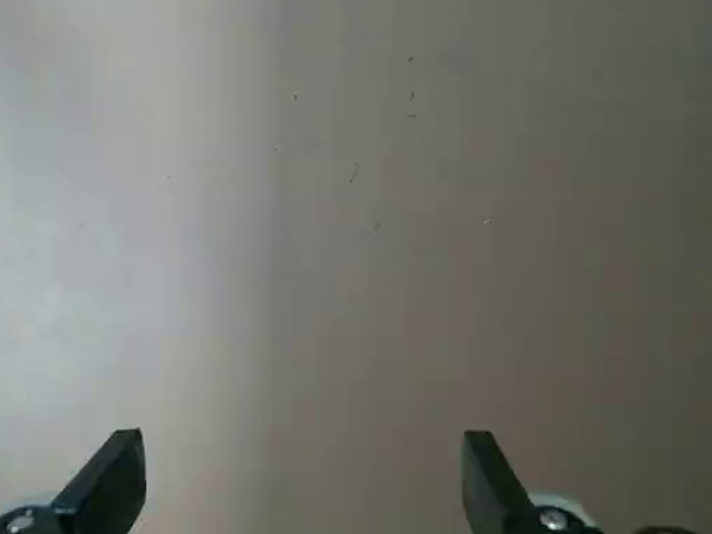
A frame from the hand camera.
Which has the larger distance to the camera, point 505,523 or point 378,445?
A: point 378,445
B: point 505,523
A

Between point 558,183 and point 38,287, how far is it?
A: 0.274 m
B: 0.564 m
B

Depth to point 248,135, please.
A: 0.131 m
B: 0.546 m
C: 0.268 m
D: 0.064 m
B

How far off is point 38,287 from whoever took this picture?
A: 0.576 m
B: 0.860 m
A

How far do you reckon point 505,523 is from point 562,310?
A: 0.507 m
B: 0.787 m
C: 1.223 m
A

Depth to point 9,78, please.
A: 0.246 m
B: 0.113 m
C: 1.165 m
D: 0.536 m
D

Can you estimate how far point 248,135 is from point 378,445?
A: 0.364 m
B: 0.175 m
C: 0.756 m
A

